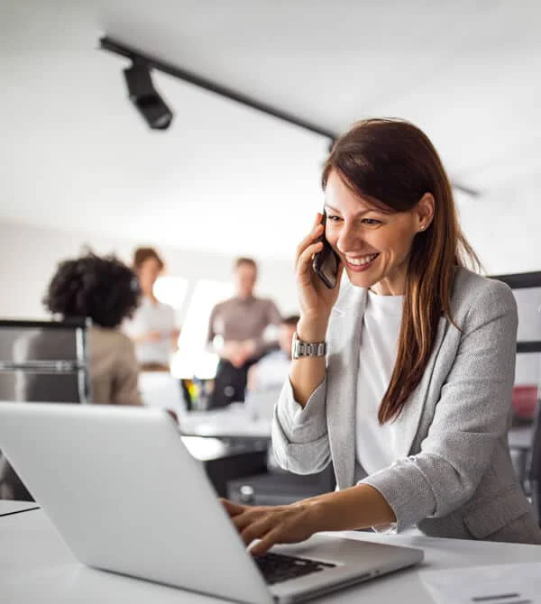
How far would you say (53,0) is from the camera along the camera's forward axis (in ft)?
14.0

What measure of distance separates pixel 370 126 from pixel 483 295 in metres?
0.33

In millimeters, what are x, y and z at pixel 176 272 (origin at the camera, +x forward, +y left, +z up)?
(11172, 1353, 421)

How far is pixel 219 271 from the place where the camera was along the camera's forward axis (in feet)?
38.7

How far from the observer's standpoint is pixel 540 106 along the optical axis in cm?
619

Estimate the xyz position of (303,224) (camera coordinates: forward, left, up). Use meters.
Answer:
(10.50, -0.44, 1.05)

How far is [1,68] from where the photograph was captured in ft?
17.1

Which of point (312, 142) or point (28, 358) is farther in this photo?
point (312, 142)

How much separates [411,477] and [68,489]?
18.3 inches

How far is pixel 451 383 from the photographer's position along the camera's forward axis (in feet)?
3.97

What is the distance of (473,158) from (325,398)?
22.3ft

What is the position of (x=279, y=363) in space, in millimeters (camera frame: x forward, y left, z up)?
(4203, -51, -334)

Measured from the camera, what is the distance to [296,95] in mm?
5969

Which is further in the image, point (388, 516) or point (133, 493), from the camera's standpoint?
point (388, 516)

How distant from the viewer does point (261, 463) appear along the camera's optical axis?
11.3 ft

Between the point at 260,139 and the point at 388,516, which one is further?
the point at 260,139

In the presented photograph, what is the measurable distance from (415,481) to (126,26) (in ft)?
13.6

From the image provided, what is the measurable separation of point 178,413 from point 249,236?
6.96 meters

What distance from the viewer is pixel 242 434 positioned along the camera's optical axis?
10.9 ft

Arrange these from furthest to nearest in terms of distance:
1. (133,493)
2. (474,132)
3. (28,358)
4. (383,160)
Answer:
(474,132), (28,358), (383,160), (133,493)

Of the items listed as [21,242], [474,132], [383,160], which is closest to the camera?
[383,160]

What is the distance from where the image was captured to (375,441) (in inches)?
52.3

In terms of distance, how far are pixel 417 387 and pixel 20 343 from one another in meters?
1.54
